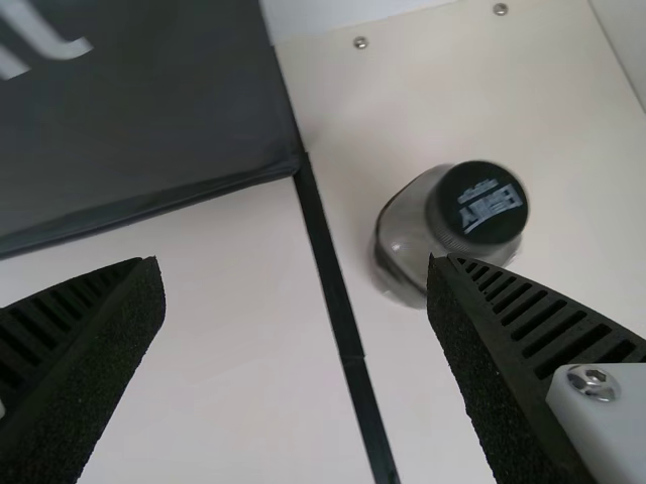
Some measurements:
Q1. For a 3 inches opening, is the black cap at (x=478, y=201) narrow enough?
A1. yes

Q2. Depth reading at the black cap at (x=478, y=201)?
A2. Estimated at 6.4 inches.

